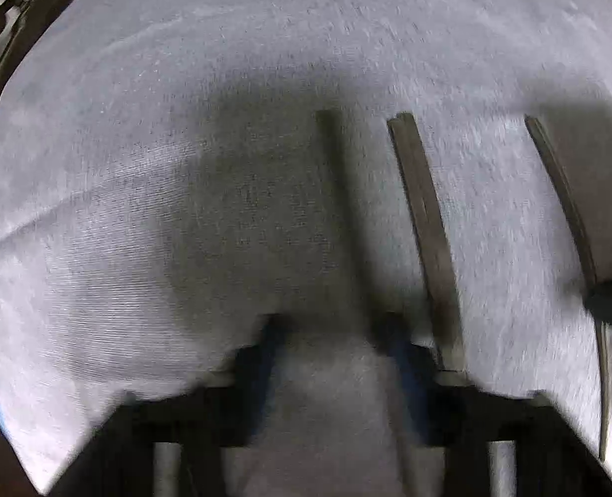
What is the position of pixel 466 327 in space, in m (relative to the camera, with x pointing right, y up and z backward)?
(0.062, -0.031, -0.104)

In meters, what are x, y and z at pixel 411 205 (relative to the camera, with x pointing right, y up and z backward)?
(0.040, 0.016, -0.109)

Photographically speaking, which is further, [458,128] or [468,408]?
[458,128]

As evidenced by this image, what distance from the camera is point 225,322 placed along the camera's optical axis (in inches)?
4.44

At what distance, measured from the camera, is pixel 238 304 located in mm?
113

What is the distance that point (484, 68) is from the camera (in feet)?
0.362

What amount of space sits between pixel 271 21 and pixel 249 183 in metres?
0.090

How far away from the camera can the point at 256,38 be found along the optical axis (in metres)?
0.122

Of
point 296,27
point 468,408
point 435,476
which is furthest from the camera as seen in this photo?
point 296,27

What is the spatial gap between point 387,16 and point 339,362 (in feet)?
0.532

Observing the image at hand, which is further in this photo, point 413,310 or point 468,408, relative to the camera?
point 413,310

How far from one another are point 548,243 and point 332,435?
0.122 metres

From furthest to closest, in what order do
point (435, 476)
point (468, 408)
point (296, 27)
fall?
point (296, 27) → point (435, 476) → point (468, 408)

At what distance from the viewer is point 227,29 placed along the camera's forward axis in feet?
0.408

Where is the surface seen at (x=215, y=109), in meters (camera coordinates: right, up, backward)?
(-0.041, 0.061, -0.120)

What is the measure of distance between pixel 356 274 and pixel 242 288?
43 millimetres

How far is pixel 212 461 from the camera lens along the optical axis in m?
0.051

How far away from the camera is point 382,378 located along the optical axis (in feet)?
0.346

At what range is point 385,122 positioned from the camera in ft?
0.370

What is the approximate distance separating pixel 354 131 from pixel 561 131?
109mm

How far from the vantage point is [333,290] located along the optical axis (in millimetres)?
109
